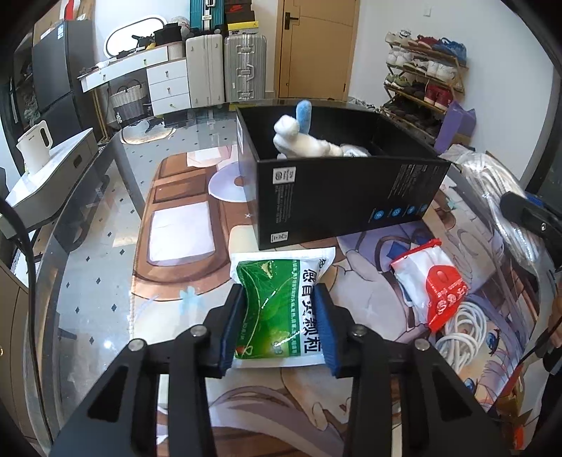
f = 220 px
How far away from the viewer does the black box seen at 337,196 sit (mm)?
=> 138 mm
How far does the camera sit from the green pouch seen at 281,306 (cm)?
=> 11.3 cm
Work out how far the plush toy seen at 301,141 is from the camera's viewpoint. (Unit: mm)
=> 133 mm
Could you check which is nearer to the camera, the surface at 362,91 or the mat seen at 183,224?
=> The mat seen at 183,224
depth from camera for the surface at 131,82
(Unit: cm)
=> 119.1 cm
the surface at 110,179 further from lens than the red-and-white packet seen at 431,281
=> Yes
